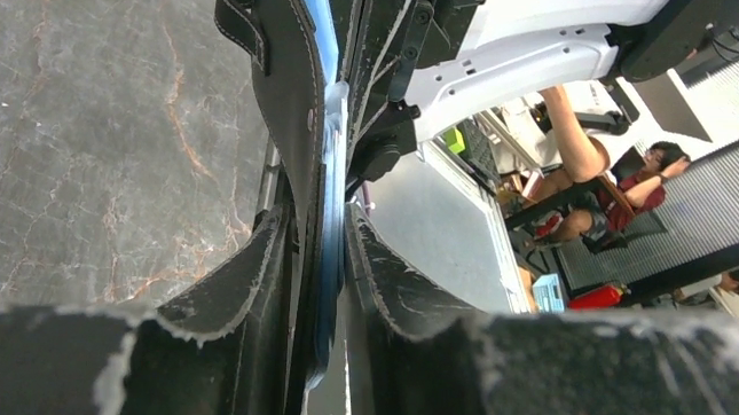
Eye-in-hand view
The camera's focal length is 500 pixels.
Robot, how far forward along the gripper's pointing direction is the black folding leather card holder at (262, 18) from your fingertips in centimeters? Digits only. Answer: 4.9
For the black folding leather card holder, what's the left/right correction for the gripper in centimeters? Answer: left 1.6
